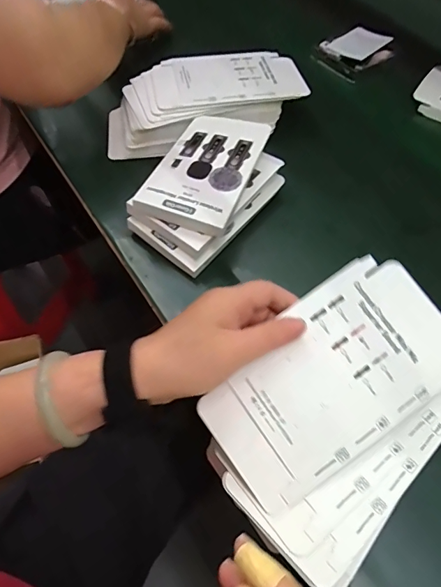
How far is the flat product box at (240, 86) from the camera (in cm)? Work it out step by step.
Edges: (153, 88), (300, 71)
True size: about 19.8 cm
Size in pixels = sqrt((300 - 153)^2 + (88 - 71)^2) = 148 px
Focal length: about 430 px
Distance from the camera = focal length * true size / size in pixels = 430 * 19.8 / 148 = 57.5 cm
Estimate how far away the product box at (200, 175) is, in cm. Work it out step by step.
Edges: (228, 118), (176, 225)
True size: about 13.3 cm
Size in pixels = sqrt((228 - 176)^2 + (225 - 118)^2) = 119 px
Distance from the camera = focal length * true size / size in pixels = 430 * 13.3 / 119 = 48.1 cm
